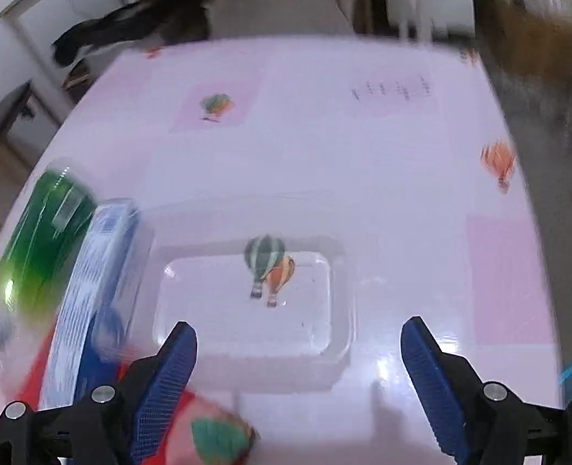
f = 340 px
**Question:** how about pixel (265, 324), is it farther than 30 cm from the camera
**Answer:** no

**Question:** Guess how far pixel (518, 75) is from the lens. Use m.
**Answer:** Estimated at 0.959 m.

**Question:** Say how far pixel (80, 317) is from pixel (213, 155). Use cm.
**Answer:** Just about 19.8 cm.

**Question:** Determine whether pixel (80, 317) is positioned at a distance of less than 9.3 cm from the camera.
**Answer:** no

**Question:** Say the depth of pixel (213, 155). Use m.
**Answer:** The depth is 0.324 m.

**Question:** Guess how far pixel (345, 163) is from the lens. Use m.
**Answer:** It's roughly 0.285 m from the lens.

